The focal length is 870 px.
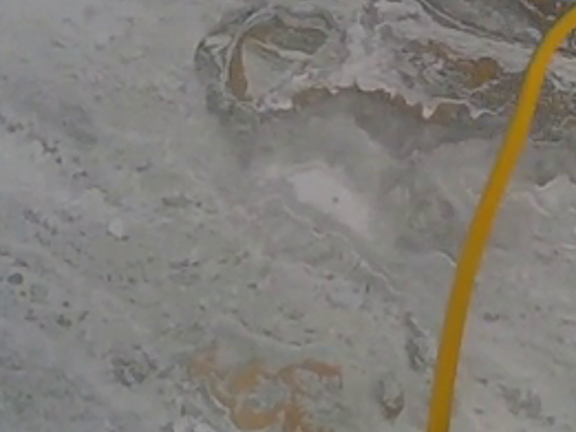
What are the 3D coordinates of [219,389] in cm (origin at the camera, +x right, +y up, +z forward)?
(-1.2, -3.1, 16.1)

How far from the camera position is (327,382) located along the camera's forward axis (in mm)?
158

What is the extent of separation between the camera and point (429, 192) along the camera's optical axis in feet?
0.517

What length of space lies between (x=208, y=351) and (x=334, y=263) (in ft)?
0.092

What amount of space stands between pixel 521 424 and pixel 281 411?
0.043m

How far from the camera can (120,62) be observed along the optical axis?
16.9 centimetres

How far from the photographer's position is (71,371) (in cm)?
16.6

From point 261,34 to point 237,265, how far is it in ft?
0.143

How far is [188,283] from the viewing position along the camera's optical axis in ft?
0.537

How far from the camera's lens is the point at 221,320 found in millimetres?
162

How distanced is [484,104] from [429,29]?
1.8cm

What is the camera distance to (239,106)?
16.5cm

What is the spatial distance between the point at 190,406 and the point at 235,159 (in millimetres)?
46

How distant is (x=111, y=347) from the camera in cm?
16.5

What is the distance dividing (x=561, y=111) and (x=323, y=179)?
0.046 meters

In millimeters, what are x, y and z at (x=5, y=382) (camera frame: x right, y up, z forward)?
(-51, -30, 168)

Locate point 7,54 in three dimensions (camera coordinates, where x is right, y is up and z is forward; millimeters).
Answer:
(-52, 31, 173)

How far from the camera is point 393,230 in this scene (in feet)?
0.519
